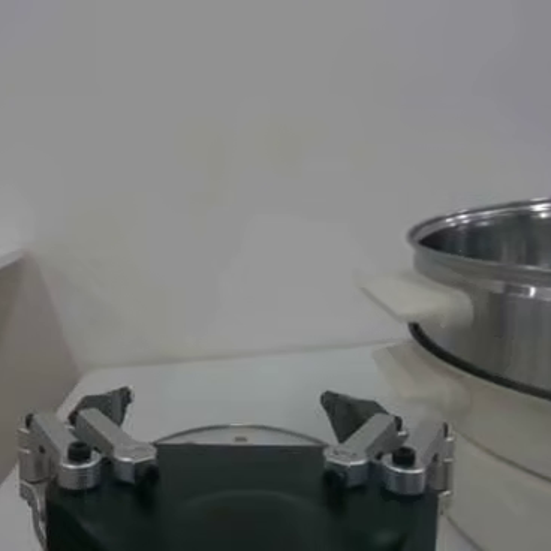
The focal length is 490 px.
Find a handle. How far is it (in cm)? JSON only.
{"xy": [413, 298], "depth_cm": 31.8}
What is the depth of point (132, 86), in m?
0.69
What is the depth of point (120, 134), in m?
0.70
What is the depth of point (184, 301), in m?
0.74
